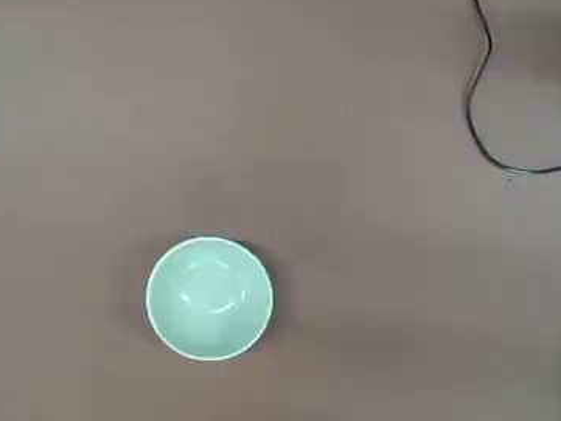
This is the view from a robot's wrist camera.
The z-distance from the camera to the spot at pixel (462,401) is 64 centimetres.
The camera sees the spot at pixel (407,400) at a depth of 64 centimetres.
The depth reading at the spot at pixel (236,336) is 61 centimetres.
